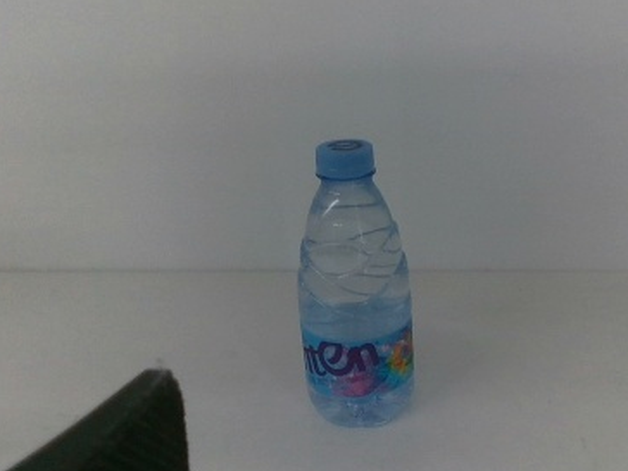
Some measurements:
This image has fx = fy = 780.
<question>From this vantage point, how far off is the spot at [214, 116]?</question>
<answer>About 63.2 cm</answer>
<question>Ranking the spot at [35, 219] and the spot at [299, 409] by distance from the camera, which comes out farther?</question>
<answer>The spot at [35, 219]</answer>
<question>I want to know how far the spot at [7, 33] is from the camera.</question>
<answer>About 63.6 cm</answer>
<question>So how far away from us is the spot at [594, 147] in this picture?</question>
<answer>About 58.7 cm</answer>
<question>Please determine how far apart the spot at [594, 147] and the spot at [47, 313] are.</question>
<answer>About 44.7 cm</answer>
